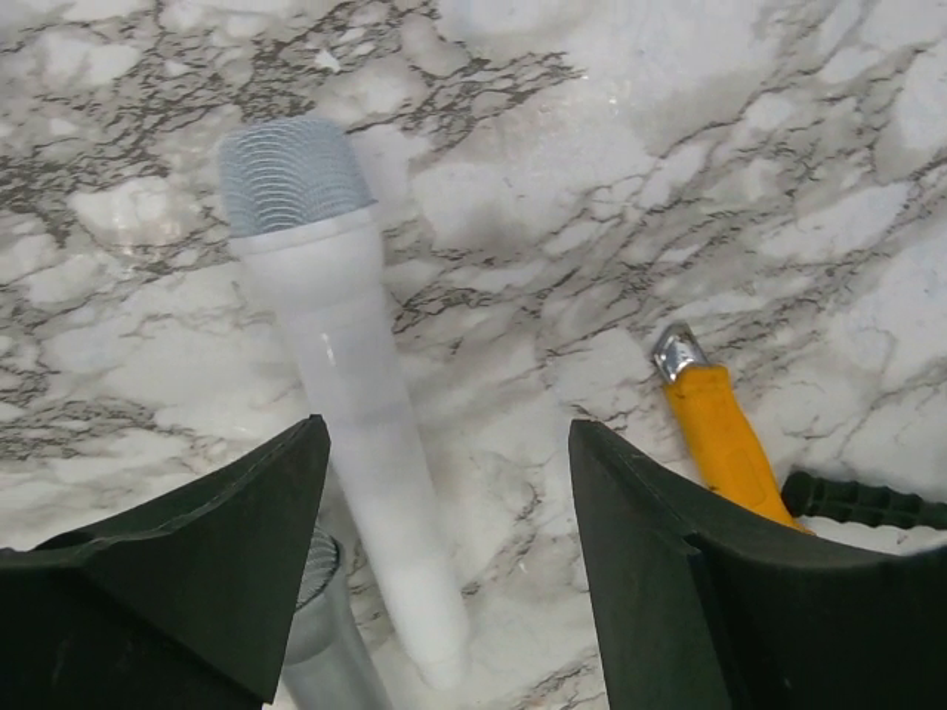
Prompt: Suppose a radar at the camera lens pinged once. Would the echo off the orange utility knife @ <725, 447> arrive after the echo off the white microphone @ <298, 198>?
Response: Yes

Prompt: In a mirrored, selfie-style preview of this shot, which way from the white microphone @ <298, 198> is the orange utility knife @ <725, 447>: left or right?
Response: Left

Prompt: The arm must reach the white microphone @ <298, 198>, starting from the orange utility knife @ <725, 447>; which direction across the image is that, left or right?
Response: Left

Prompt: Pulling a blind down over this picture from the top, which disappears first: the white microphone @ <298, 198> or the orange utility knife @ <725, 447>?
Response: The white microphone

